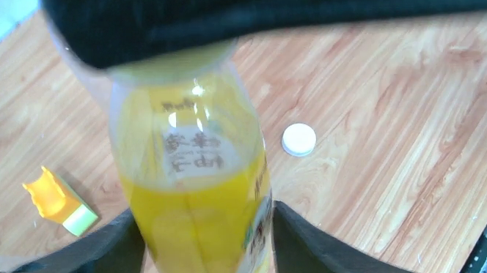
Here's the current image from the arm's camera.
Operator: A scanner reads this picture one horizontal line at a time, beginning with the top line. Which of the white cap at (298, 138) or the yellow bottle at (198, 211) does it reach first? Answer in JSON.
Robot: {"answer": "the white cap"}
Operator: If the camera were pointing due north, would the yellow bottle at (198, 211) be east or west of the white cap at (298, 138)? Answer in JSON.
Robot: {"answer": "west"}
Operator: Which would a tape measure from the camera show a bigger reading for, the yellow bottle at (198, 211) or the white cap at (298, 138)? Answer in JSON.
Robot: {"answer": "the white cap"}
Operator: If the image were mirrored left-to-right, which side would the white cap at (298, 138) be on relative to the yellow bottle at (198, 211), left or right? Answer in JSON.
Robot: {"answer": "left"}
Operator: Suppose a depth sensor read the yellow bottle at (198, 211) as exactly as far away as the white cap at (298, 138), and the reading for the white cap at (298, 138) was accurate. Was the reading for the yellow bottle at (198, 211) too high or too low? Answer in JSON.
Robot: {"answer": "too high"}
